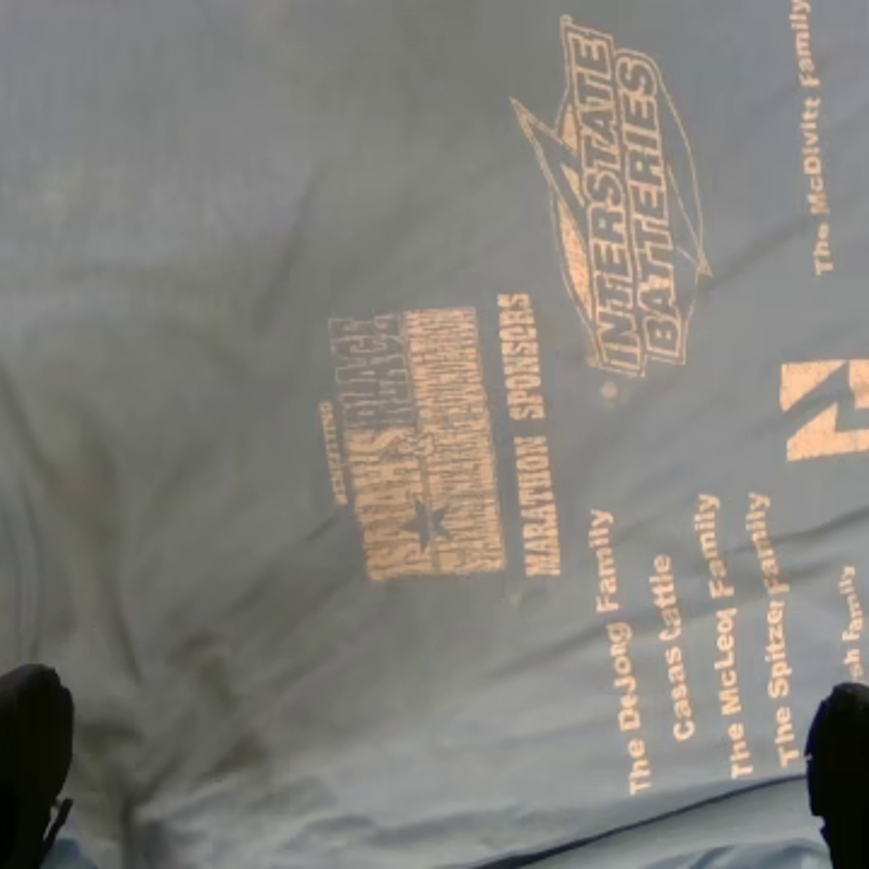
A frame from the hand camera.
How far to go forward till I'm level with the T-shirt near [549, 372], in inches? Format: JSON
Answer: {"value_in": 6.6}
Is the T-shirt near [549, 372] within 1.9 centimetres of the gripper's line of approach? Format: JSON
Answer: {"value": false}
